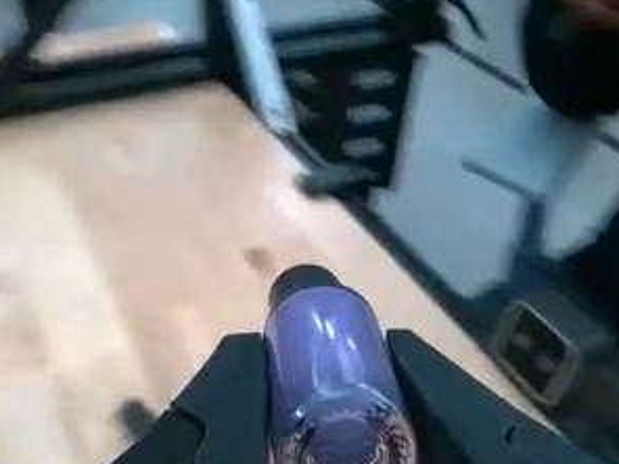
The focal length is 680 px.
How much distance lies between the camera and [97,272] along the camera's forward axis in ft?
1.42

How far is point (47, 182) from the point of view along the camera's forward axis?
1.669 ft

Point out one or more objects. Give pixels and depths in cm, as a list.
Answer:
- purple bottle (329, 387): 8.1 cm

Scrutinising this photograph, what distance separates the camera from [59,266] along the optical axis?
43.6 centimetres

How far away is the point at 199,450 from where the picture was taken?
66 mm

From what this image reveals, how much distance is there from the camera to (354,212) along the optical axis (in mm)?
508

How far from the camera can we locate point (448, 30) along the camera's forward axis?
77.9cm

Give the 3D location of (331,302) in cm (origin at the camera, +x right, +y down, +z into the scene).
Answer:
(0.3, 1.0, 10.1)

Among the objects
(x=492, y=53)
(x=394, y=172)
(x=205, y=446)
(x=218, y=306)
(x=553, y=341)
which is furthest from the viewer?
(x=492, y=53)

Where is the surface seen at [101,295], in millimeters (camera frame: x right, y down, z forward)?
(-130, 40, 416)

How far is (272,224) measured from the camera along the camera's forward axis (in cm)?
48.8

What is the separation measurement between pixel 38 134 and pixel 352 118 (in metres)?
0.35

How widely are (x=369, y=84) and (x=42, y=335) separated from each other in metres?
0.48

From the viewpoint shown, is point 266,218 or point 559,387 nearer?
point 559,387

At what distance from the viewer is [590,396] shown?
34.7cm

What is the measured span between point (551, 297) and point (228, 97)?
37.8 cm

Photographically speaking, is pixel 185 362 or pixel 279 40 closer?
pixel 185 362

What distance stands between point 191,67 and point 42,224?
25.1cm
